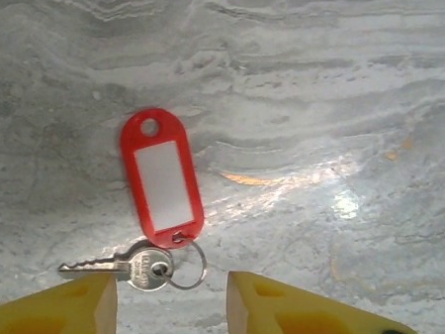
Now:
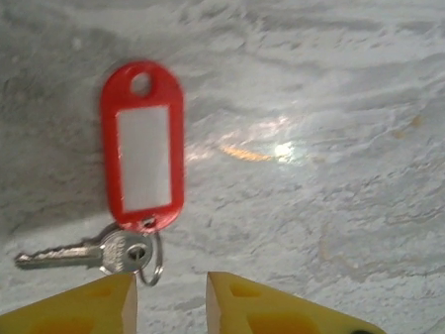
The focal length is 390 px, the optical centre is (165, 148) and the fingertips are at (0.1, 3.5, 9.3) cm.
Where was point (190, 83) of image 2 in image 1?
[189, 121]
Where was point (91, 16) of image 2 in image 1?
[106, 74]
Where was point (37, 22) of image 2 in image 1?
[66, 82]
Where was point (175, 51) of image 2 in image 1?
[174, 96]
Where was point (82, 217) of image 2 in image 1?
[107, 236]
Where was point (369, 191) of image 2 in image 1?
[372, 211]
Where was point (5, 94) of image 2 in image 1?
[44, 137]
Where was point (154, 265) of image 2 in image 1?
[174, 282]
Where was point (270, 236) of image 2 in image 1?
[279, 255]
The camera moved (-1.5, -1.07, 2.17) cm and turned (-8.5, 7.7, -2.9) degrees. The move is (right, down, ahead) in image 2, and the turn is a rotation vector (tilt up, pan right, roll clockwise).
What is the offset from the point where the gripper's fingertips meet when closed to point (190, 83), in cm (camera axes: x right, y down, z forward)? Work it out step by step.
Match in image 1: (189, 121)
Lens distortion: small
With the camera's turn undone = (189, 121) rotated by (8.5, -7.7, 2.9) degrees = (139, 62)
Parallax in x = 139 - 190 = -51 px
Pixels from centre = 139 - 165 = -26 px
Depth = (focal length * move right - pixels from centre * move ahead) / parallax = (390 * (-1.5) - (-26) * 2.17) / (-51) = (-585 - (-56.42)) / (-51) = -528.58 / (-51) = 10.4 cm
Right of the camera = (x - centre x) * depth / focal length = (190 - 165) * 10.4 / 390 = 0.7 cm
Down from the camera = (y - centre y) * depth / focal length = (83 - 148) * 10.4 / 390 = -1.7 cm
Offset = (right, down, depth) - fingertips = (0.7, -1.7, 10.4) - (0.1, 3.5, 9.3) = (0.6, -5.2, 1.1) cm
Between the fingers? no
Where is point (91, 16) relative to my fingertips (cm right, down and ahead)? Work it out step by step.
Match in image 1: (106, 74)
Lens distortion: small
With the camera's turn undone = (106, 74) rotated by (8.5, -7.7, 2.9) degrees = (53, 4)
Parallax in x = 53 - 91 = -38 px
Pixels from centre = 53 - 165 = -112 px
Depth = (focal length * move right - pixels from centre * move ahead) / parallax = (390 * (-1.5) - (-112) * 2.17) / (-38) = (-585 - (-243.04)) / (-38) = -341.96 / (-38) = 9.0 cm
Right of the camera = (x - centre x) * depth / focal length = (91 - 165) * 9.0 / 390 = -1.7 cm
Down from the camera = (y - centre y) * depth / focal length = (16 - 148) * 9.0 / 390 = -3.0 cm
Offset = (right, down, depth) - fingertips = (-1.7, -3.0, 9.0) - (0.1, 3.5, 9.3) = (-1.8, -6.5, -0.3) cm
Between the fingers? no
